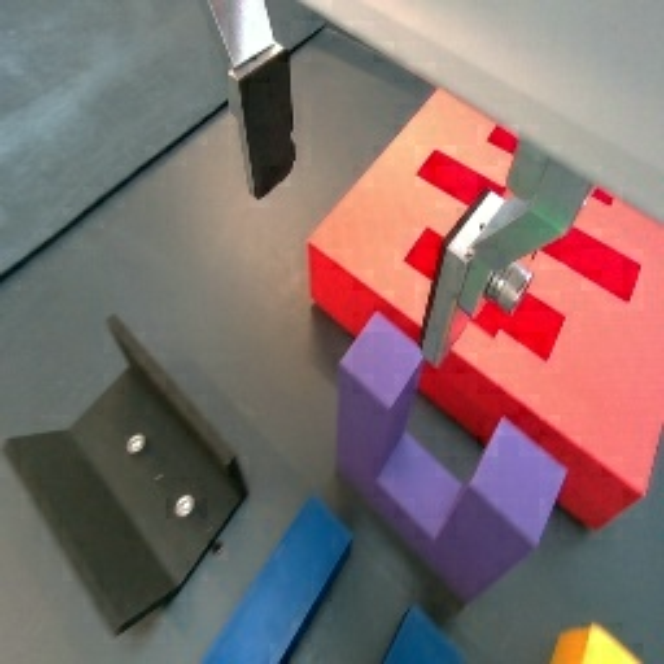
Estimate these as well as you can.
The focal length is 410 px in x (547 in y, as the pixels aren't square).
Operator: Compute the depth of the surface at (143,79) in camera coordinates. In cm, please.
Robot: 41.6 centimetres.
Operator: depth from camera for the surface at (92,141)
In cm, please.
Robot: 38.8 centimetres.
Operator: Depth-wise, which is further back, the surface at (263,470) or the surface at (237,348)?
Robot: The surface at (237,348).
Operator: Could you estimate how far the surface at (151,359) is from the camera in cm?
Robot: 25.4 centimetres.
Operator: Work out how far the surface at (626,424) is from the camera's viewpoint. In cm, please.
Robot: 22.6 centimetres.
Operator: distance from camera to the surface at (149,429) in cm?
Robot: 28.0 centimetres.
